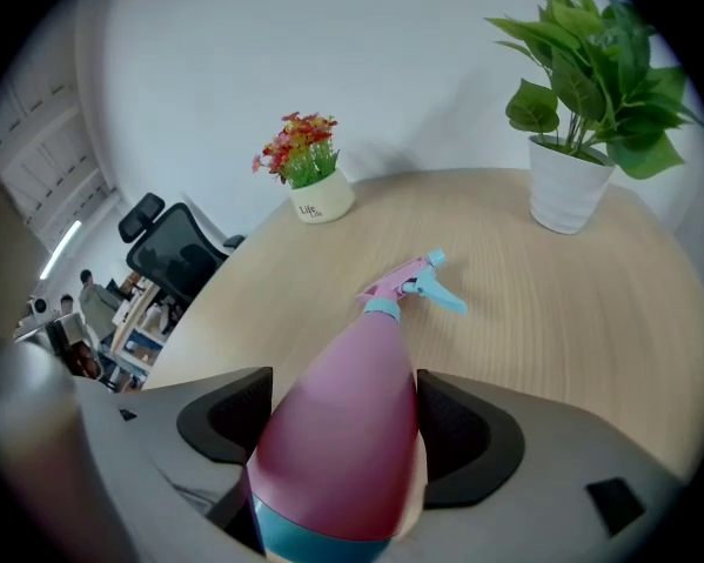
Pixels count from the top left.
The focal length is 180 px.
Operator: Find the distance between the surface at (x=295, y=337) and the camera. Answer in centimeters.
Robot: 20.6 centimeters
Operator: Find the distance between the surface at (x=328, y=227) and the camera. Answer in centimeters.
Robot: 34.9 centimeters
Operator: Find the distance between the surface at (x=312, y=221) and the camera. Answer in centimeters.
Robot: 37.0 centimeters
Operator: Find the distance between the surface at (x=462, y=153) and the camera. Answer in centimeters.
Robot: 30.9 centimeters
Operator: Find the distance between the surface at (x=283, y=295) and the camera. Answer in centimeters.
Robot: 26.3 centimeters
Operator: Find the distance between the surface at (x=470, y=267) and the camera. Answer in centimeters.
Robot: 18.7 centimeters
